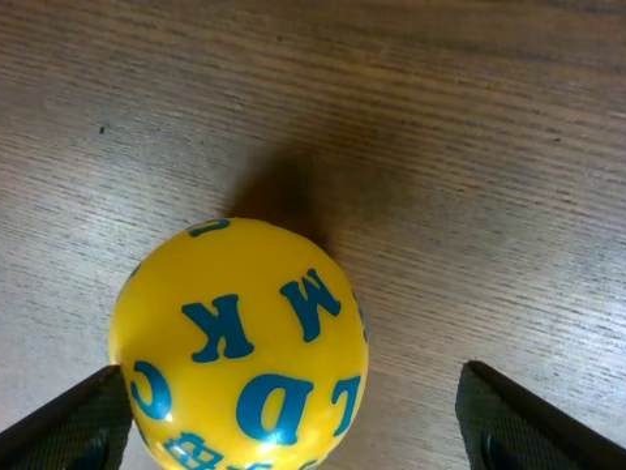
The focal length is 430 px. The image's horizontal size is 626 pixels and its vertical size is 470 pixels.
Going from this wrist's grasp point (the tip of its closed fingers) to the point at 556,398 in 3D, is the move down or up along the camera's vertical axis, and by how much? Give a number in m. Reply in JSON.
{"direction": "down", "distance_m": 0.019}

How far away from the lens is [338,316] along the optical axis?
0.311 ft

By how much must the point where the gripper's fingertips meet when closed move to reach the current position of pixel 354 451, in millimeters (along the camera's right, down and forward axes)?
(21, 54, 78)

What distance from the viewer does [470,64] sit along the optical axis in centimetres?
9.7

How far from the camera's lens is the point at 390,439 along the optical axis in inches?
6.48

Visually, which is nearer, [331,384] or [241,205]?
[331,384]

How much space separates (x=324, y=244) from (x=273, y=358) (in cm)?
5.1

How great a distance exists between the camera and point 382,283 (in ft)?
0.43

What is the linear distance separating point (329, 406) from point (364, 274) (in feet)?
0.16

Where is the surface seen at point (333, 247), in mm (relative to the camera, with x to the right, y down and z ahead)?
(6, 4, 128)

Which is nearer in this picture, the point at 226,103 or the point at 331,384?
the point at 331,384

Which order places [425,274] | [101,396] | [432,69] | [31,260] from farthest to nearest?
[31,260] > [425,274] > [432,69] > [101,396]

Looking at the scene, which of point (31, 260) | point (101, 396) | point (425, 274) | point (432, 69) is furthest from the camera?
point (31, 260)

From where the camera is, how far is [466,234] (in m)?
0.12

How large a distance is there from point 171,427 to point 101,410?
1.4 cm

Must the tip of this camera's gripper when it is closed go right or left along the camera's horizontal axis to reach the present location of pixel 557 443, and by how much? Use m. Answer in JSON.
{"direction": "right", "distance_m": 0.040}

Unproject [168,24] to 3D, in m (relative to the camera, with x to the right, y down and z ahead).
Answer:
(-0.037, -0.054, 0.107)

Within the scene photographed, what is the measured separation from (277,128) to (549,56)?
2.58 inches

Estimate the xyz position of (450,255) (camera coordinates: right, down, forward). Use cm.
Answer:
(3.9, 0.6, 12.1)

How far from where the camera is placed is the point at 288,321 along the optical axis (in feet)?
0.28

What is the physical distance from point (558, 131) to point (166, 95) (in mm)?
101

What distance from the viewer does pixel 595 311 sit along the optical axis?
0.12m

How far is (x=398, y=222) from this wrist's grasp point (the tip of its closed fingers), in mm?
53

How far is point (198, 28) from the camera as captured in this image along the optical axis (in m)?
0.11

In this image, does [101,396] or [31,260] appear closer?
[101,396]

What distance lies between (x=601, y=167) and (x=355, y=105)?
0.199ft

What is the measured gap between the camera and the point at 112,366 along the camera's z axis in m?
0.09
